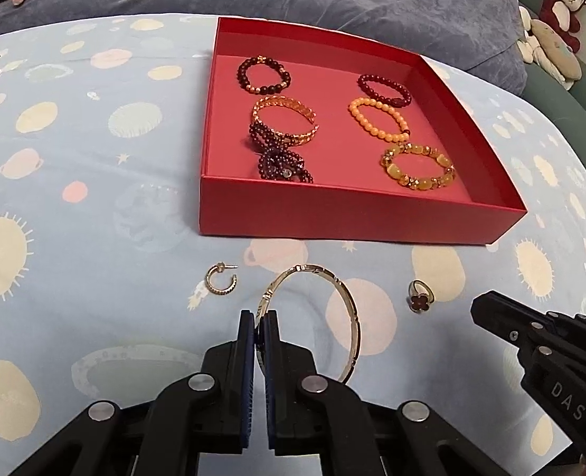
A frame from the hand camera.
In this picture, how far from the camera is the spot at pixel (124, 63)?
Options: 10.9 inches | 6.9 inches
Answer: 10.9 inches
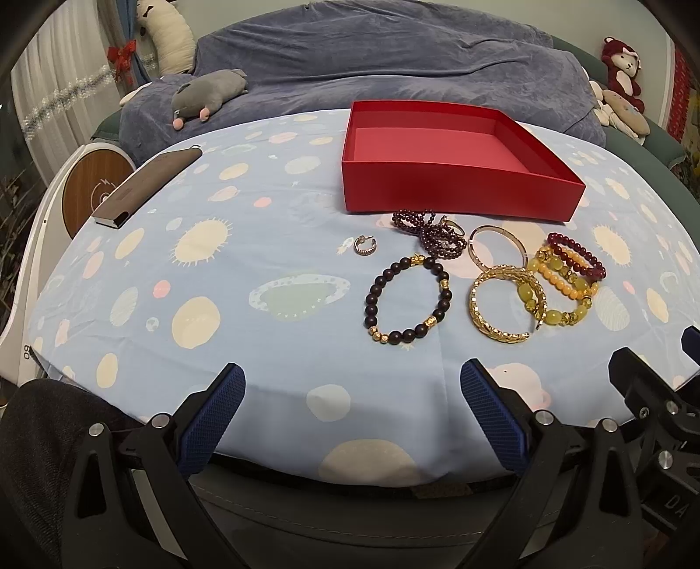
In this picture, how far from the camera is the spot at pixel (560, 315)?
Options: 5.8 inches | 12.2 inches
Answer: 5.8 inches
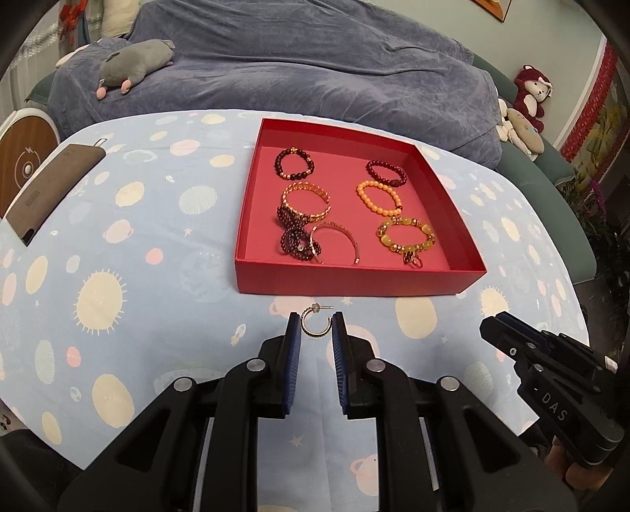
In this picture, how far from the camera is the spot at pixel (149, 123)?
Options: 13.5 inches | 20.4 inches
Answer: 13.5 inches
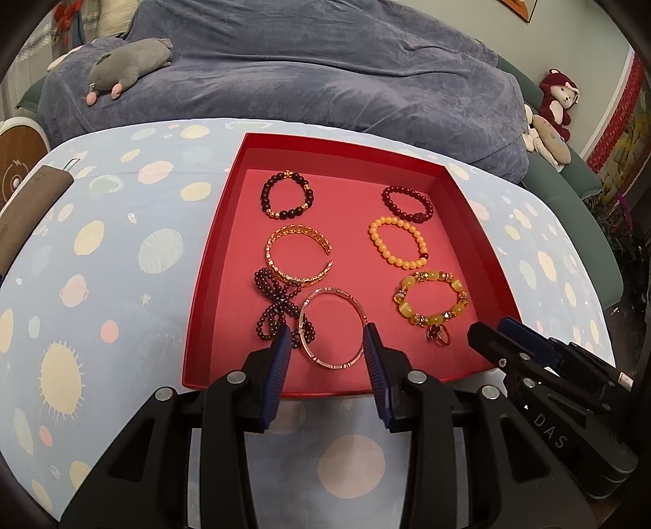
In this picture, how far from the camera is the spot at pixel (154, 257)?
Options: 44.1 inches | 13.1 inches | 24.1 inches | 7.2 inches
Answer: 7.2 inches
